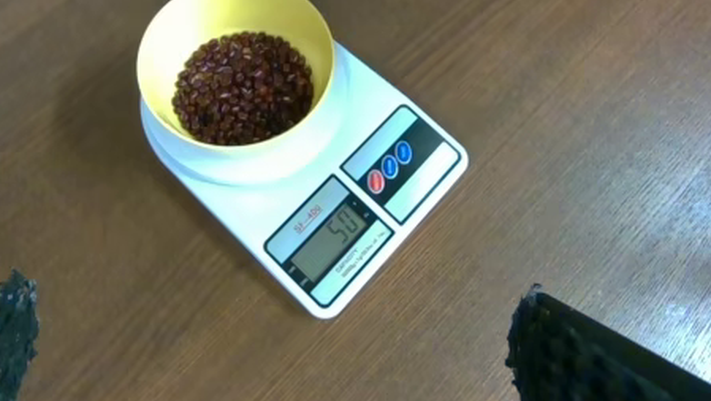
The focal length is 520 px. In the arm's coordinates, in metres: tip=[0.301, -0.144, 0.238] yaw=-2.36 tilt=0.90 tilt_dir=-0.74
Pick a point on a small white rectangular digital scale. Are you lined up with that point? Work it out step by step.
Small white rectangular digital scale: at (323, 221)
Where the gripper would land, going straight down: (301, 358)
Offset right in the image ≈ 0.015 m
Offset up in the image ≈ 0.082 m
Image right, in the arm's axes = (cos(yaw), sin(yaw)) = (cos(-2.36), sin(-2.36)) = (-0.710, -0.704)
Image up, in the arm's axes = (-sin(yaw), cos(yaw)) = (0.704, -0.710)
Move = offset right · image right + offset up · image up = 0.015 · (-0.710, -0.704) + 0.082 · (0.704, -0.710) = (0.047, -0.069) m
Target = tip + move = (0.301, -0.144) + (0.047, -0.069) = (0.348, -0.213) m
Distance to move = √(0.047² + (-0.069)²) = 0.083 m
Lined up (within 0.02 m)? 0.083 ≥ 0.02, so no
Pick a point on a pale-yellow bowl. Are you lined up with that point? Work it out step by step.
Pale-yellow bowl: at (233, 5)
Where the gripper would land, going straight down: (301, 358)
Offset right in the image ≈ -0.043 m
Offset up in the image ≈ 0.217 m
Image right, in the arm's axes = (cos(yaw), sin(yaw)) = (cos(-2.36), sin(-2.36)) = (-0.710, -0.704)
Image up, in the arm's axes = (-sin(yaw), cos(yaw)) = (0.704, -0.710)
Move = offset right · image right + offset up · image up = -0.043 · (-0.710, -0.704) + 0.217 · (0.704, -0.710) = (0.183, -0.124) m
Target = tip + move = (0.301, -0.144) + (0.183, -0.124) = (0.484, -0.268) m
Distance to move = √(0.183² + (-0.124)²) = 0.221 m
Lined up (within 0.02 m)? 0.221 ≥ 0.02, so no
